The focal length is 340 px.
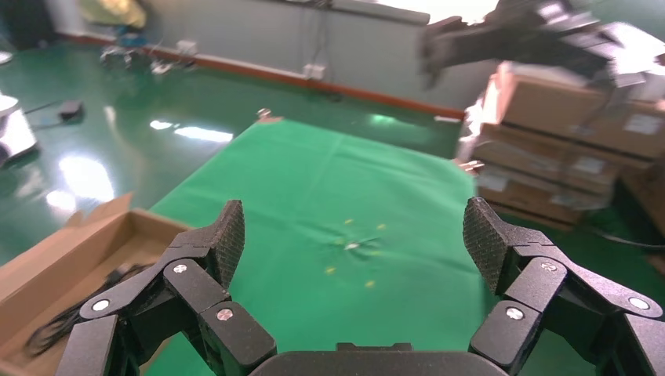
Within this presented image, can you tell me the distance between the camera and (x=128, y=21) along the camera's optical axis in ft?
10.345

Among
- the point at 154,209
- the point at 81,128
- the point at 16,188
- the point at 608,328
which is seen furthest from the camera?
the point at 81,128

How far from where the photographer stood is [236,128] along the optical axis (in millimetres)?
2530

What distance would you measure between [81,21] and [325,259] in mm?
4438

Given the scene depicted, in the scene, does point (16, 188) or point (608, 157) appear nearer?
point (608, 157)

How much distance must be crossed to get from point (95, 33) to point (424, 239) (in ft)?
14.432

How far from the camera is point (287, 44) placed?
311.3cm

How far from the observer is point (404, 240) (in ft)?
2.037

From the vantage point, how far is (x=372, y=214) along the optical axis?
67.2 cm

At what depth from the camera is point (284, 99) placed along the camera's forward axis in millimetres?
3009

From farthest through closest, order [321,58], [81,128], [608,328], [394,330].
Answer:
[321,58]
[81,128]
[394,330]
[608,328]

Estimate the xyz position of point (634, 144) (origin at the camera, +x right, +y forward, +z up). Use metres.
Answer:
(1.274, 1.433, 0.202)

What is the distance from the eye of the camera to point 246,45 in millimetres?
3240

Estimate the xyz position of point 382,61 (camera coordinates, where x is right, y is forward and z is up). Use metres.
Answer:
(0.422, 2.942, 1.131)

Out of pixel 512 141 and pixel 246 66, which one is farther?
pixel 246 66

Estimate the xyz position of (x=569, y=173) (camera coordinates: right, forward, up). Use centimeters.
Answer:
(112.0, 160.4, 8.9)

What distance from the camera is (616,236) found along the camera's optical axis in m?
1.771

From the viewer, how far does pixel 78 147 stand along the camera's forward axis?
2.165 meters

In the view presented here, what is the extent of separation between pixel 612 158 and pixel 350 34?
215.1cm

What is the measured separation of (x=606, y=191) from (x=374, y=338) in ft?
5.453

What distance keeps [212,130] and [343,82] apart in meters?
1.308

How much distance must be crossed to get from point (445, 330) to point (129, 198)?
539mm

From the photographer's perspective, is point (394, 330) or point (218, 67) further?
point (218, 67)
